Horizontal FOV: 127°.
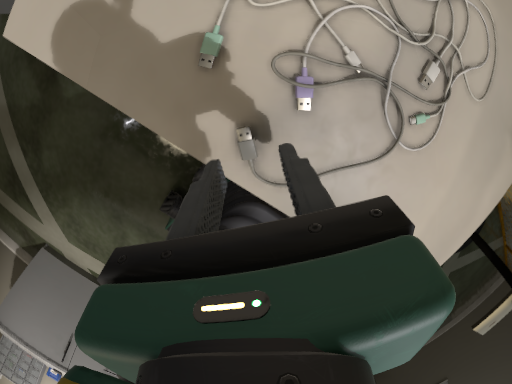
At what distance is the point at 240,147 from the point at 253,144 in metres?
0.01

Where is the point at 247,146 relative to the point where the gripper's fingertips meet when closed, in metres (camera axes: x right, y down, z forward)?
(-0.004, -0.020, 0.021)

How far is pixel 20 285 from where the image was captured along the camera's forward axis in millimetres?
914

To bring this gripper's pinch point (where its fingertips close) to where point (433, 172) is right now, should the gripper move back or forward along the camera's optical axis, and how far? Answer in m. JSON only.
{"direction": "forward", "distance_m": 0.045}

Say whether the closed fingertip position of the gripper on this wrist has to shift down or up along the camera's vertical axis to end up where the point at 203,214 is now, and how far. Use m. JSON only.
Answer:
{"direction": "down", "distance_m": 0.033}

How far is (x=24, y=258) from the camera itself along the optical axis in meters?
1.34

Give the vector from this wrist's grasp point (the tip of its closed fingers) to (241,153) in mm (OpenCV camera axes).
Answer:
(-10, -14, 25)

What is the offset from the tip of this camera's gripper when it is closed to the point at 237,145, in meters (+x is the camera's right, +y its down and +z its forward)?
(-0.014, -0.022, 0.028)

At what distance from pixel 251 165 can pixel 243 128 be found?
0.04 meters

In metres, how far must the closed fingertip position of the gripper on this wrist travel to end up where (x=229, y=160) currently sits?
0.04

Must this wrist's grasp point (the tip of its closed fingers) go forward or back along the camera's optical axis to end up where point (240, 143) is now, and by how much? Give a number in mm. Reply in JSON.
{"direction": "forward", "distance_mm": 20}

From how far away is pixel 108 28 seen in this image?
0.15 m

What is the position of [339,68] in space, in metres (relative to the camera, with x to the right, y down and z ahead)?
(0.075, -0.111, 0.177)

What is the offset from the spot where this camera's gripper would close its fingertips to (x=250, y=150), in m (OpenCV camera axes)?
(-0.002, -0.016, 0.023)

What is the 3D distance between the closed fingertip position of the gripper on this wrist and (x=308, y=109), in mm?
72

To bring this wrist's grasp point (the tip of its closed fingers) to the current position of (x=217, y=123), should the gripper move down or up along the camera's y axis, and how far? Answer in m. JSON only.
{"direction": "up", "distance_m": 0.041}

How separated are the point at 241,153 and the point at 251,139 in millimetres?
16

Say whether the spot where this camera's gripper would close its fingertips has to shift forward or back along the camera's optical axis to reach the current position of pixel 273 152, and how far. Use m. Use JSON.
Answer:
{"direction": "forward", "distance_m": 0.033}

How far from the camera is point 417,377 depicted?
227.3 centimetres

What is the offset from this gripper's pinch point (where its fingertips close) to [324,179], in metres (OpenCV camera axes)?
(0.075, 0.009, 0.048)
